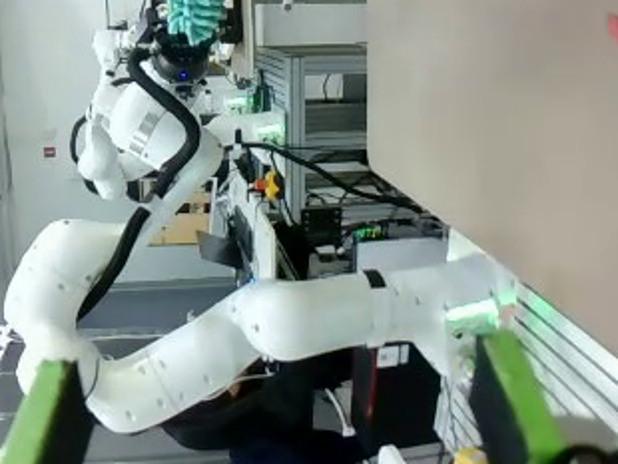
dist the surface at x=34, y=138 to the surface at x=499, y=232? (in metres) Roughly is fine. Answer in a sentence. The actual distance between the surface at x=34, y=138 and the surface at x=499, y=232 is close to 5.5 m.
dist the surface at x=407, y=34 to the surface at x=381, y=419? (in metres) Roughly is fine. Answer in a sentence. The actual distance between the surface at x=407, y=34 and the surface at x=381, y=419 is close to 1.7 m.
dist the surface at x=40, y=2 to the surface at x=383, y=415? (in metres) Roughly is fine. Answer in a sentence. The actual distance between the surface at x=40, y=2 and the surface at x=383, y=415 is close to 4.6 m.
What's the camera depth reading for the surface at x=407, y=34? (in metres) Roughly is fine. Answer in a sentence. In camera coordinates, the surface at x=407, y=34 has a depth of 1.0 m.
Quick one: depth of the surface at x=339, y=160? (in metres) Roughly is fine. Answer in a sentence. From the viewpoint of this photo, the surface at x=339, y=160 is 2.4 m away.
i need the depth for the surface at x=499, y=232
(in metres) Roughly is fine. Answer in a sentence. Looking through the camera, the surface at x=499, y=232 is about 0.8 m away.
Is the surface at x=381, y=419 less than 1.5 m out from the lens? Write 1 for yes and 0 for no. 0
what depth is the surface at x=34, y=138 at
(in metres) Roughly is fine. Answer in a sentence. In camera coordinates, the surface at x=34, y=138 has a depth of 5.6 m.
